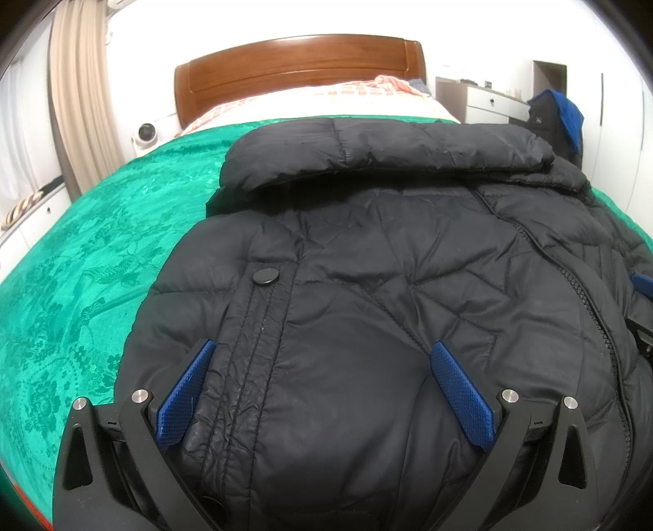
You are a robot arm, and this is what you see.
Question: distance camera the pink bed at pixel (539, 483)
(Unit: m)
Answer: No pink bed in view

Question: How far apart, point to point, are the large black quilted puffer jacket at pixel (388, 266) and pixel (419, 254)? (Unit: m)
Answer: 0.023 m

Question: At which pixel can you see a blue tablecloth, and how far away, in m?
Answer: Not in the image

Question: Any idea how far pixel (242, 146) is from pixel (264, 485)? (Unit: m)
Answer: 0.248 m

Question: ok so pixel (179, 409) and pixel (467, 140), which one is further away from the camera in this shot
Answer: Pixel (467, 140)

